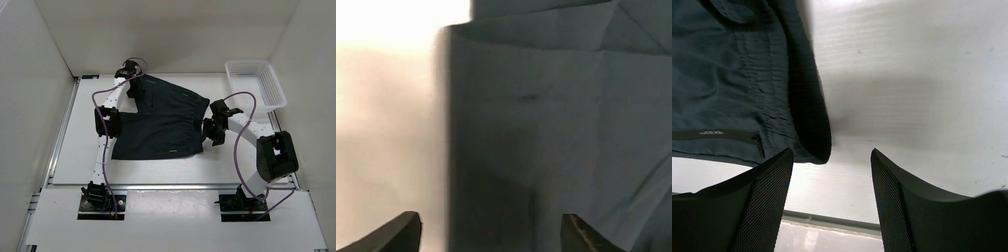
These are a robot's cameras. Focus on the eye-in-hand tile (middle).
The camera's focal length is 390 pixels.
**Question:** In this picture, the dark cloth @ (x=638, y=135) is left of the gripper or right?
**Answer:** right

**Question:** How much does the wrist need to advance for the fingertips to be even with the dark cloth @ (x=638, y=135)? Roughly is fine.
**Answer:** 5 cm

